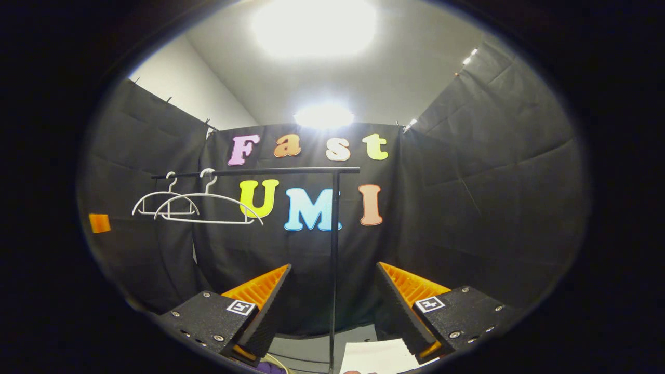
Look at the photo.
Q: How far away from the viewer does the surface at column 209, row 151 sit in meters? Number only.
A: 1.24
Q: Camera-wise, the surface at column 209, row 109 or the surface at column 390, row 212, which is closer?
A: surface at column 390, row 212
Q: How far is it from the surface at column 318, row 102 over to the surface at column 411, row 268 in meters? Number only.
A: 2.97
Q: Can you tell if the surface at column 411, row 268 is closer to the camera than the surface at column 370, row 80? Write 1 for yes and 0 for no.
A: 1
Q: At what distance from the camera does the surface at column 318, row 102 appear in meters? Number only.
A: 2.54
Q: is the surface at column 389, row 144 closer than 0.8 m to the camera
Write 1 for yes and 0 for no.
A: 0
